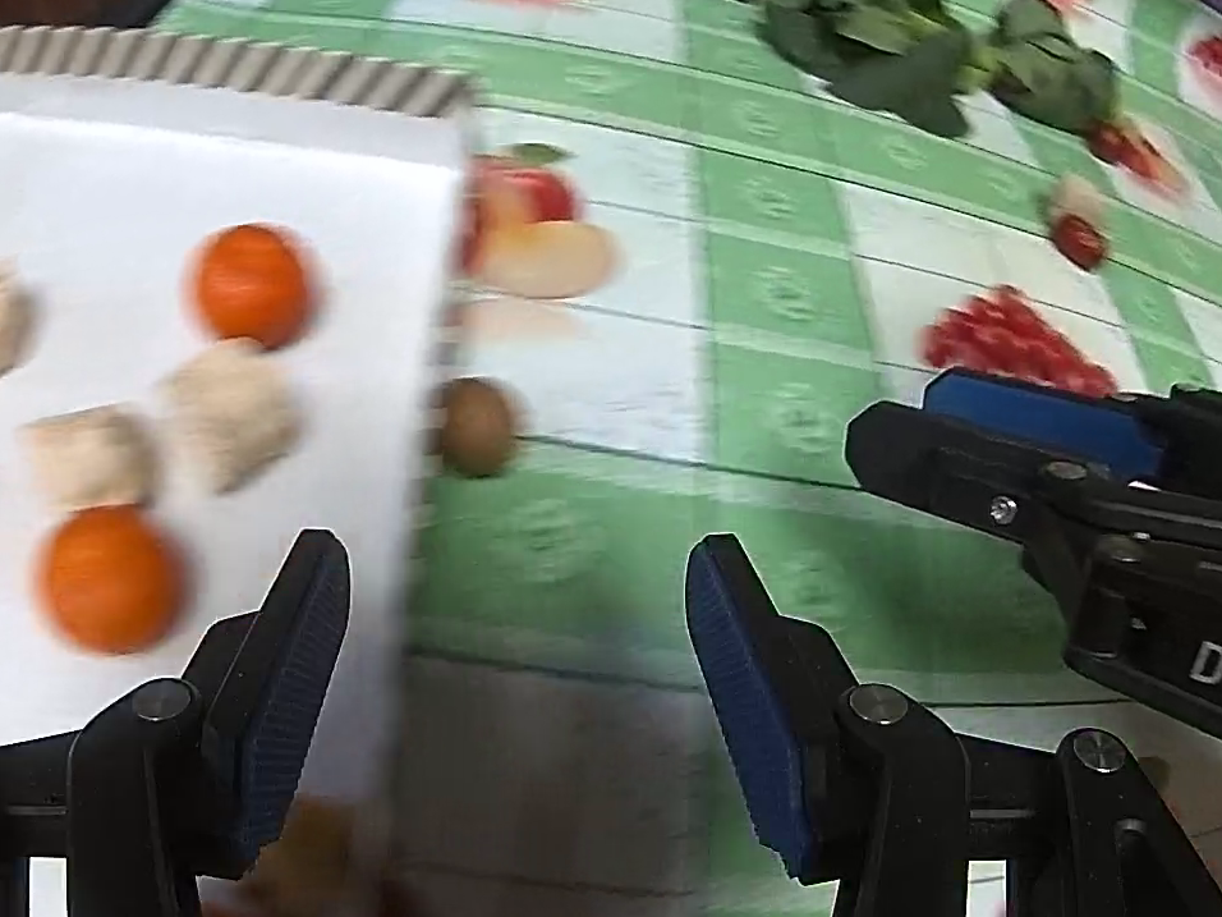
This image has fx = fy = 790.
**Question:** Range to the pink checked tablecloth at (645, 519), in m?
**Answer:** This image doesn't seem to have a pink checked tablecloth in it.

**Question:** The green checked tablecloth at (780, 297) is how far from the camera, in m?
**Answer:** About 0.243 m from the camera.

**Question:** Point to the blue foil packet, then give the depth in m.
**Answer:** I can't find the blue foil packet in this picture.

